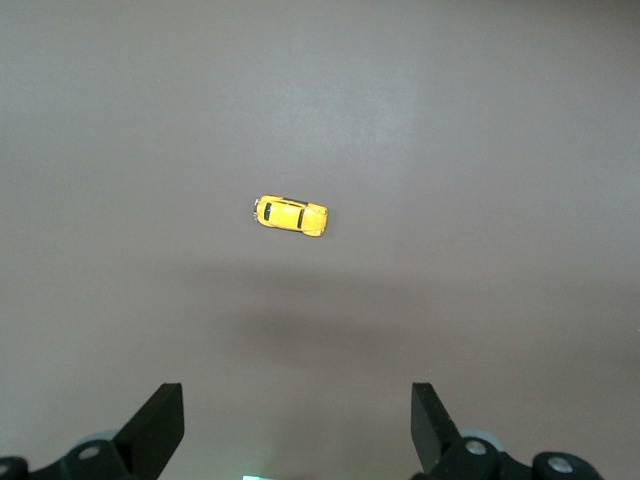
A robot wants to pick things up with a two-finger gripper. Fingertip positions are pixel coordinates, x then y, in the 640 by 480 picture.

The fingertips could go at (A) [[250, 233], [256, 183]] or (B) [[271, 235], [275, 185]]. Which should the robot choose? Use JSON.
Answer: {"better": "B", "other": "slips"}

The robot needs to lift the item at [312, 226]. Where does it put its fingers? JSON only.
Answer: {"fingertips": [[286, 234], [294, 193]]}

